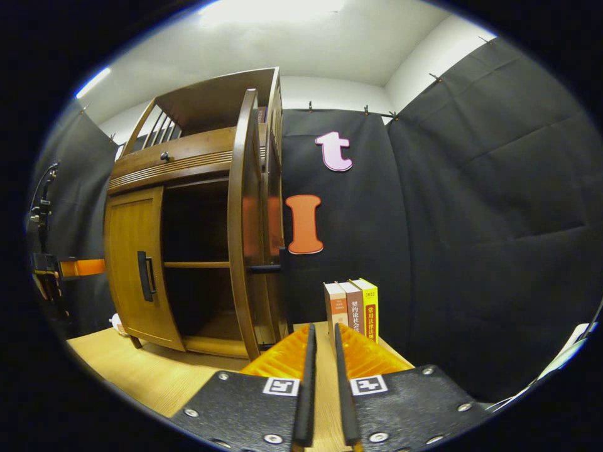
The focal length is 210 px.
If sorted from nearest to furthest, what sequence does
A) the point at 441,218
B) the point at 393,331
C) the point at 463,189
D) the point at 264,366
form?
the point at 264,366 < the point at 463,189 < the point at 441,218 < the point at 393,331

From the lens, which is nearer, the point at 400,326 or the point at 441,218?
the point at 441,218

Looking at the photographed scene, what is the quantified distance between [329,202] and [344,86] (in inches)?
83.07

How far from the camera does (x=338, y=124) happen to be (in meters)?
1.151

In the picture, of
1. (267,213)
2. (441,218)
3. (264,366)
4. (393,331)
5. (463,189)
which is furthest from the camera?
(393,331)

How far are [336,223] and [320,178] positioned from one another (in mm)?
298

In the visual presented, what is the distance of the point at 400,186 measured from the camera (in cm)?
107.4

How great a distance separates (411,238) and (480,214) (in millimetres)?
469

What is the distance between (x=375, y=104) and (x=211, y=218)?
237.0 cm

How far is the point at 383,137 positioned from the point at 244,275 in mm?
1353

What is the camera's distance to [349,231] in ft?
3.424

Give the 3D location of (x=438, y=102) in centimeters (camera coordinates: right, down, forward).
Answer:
(71.6, -78.4, 70.2)

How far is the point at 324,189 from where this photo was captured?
1.075 m

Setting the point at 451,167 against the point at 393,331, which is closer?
the point at 451,167

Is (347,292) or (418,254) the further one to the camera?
(418,254)

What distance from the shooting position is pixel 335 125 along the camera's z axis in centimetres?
114.8

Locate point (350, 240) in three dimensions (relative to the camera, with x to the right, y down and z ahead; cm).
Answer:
(26.1, 8.9, 103.7)

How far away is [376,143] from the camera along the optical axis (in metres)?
1.127

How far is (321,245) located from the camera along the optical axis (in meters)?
1.037

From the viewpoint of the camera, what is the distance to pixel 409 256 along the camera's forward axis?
39.67 inches

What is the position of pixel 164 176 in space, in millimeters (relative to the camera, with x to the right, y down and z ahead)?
(-372, -150, 435)

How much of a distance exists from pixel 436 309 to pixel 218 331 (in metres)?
1.018

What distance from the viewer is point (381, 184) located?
3.532 ft
